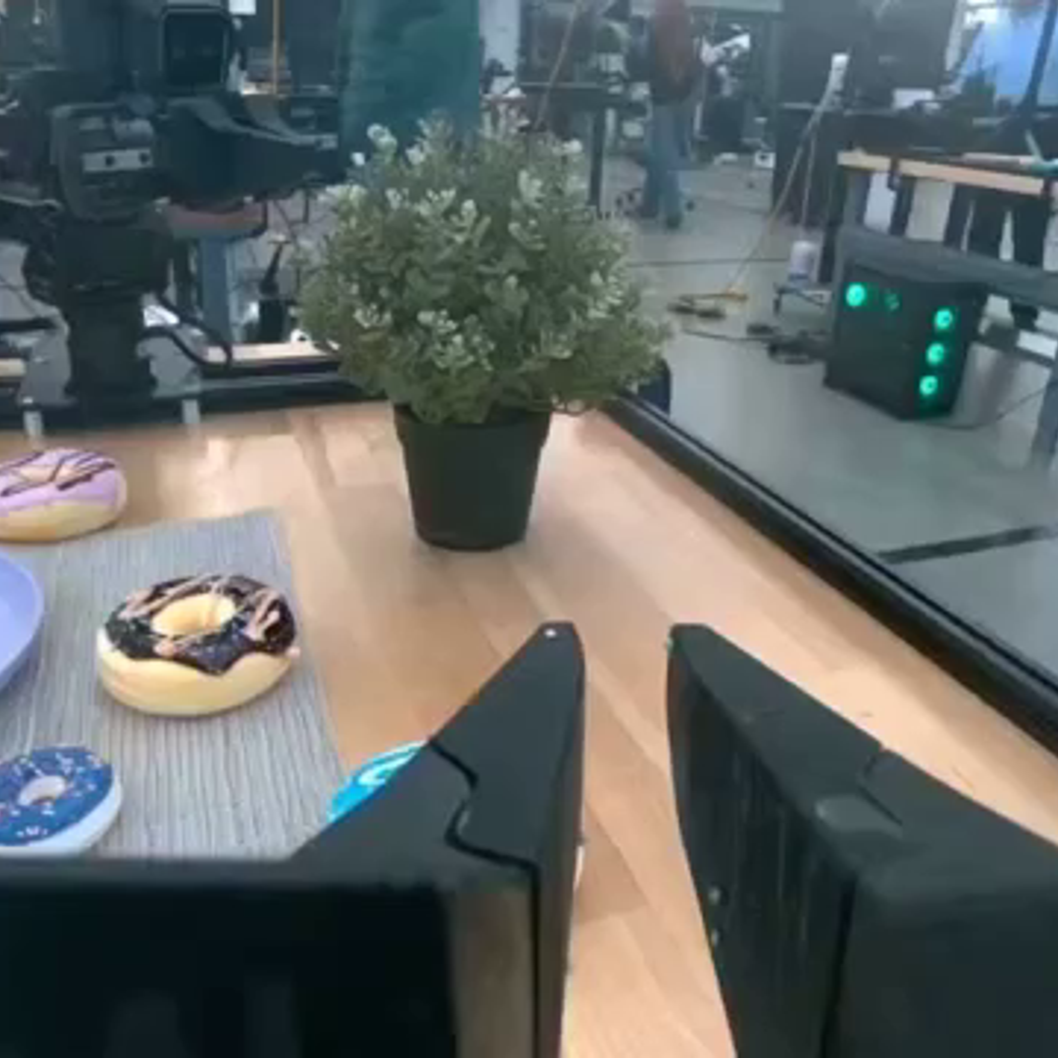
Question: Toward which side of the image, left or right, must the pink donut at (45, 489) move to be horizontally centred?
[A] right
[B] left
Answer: [A] right

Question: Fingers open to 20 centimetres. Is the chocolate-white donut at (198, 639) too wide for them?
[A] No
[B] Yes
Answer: [A] No

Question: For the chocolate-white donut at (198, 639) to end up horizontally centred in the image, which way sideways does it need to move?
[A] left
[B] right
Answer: [B] right

